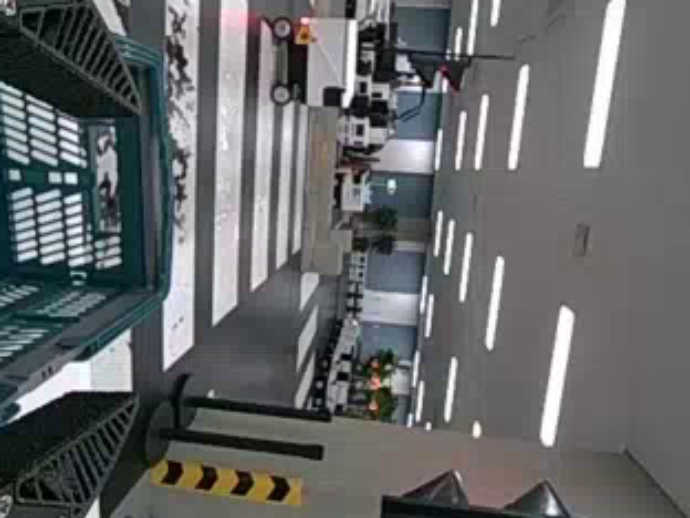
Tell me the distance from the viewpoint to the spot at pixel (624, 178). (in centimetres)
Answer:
330.3 cm
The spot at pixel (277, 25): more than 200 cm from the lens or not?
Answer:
Yep
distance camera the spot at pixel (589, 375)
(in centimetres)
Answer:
358.4 cm
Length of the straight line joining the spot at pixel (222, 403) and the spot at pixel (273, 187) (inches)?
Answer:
92.5 in
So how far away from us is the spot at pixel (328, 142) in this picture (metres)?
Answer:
7.365 m
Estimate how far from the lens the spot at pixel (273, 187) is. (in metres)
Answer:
4.557 m
